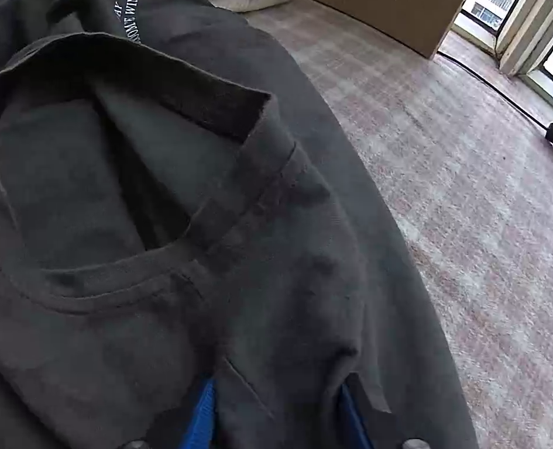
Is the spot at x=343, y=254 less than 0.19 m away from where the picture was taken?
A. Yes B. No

A. Yes

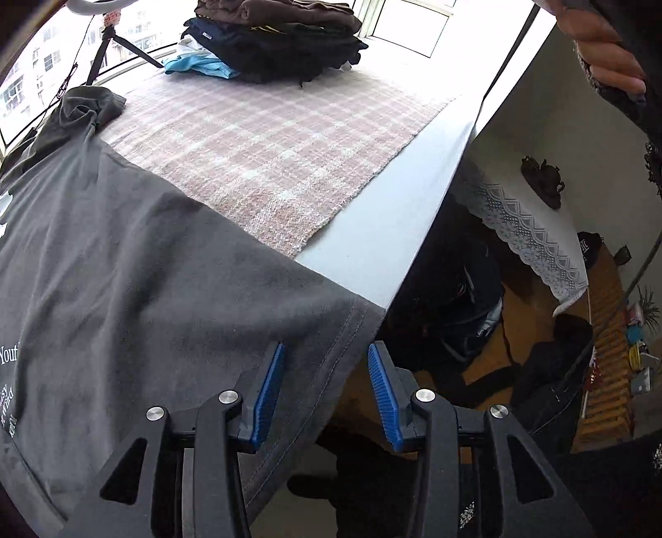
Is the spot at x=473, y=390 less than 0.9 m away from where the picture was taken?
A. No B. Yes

B. Yes

